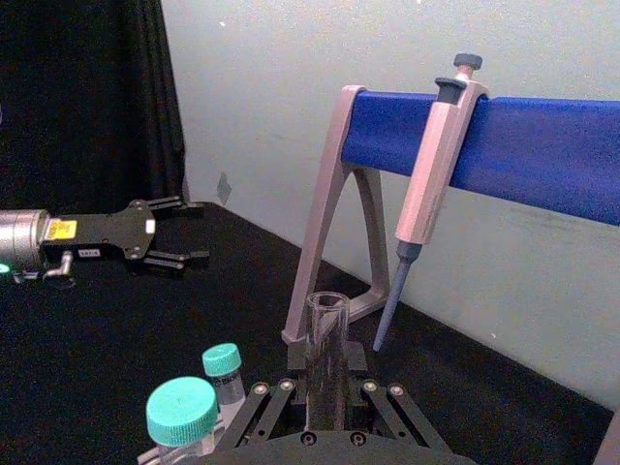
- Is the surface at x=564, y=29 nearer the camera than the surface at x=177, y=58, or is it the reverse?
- The surface at x=564, y=29.
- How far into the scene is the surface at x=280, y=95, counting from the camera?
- 62.6 cm.
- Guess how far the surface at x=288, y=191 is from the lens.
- 67.4 cm.
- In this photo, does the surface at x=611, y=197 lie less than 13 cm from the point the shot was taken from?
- No.
